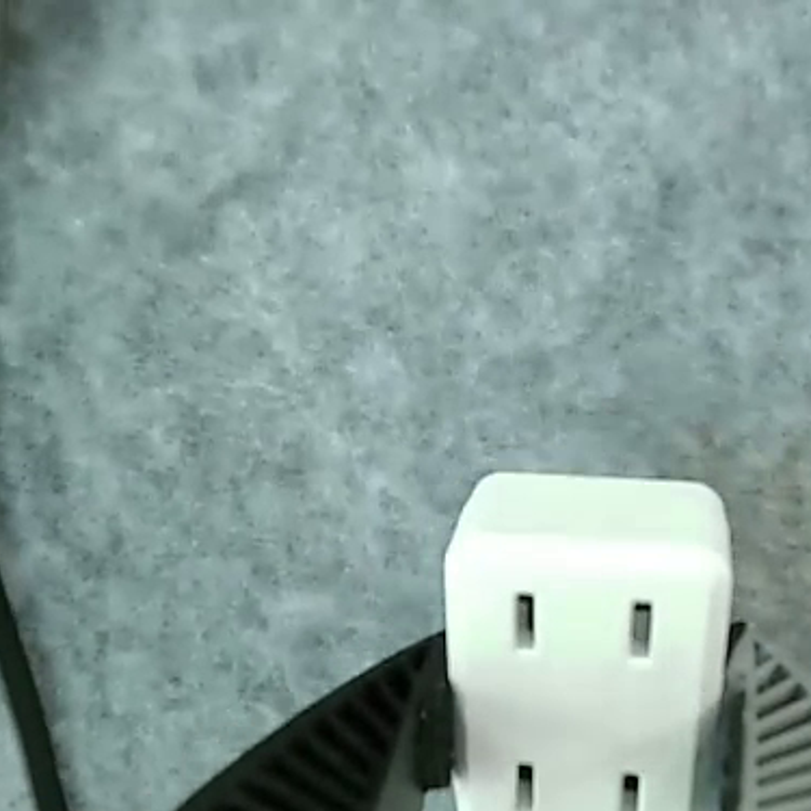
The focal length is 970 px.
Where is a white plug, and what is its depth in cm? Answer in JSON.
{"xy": [587, 585], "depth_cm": 10.3}
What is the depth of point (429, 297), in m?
0.132
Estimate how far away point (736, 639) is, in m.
0.118
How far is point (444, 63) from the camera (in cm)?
12.2
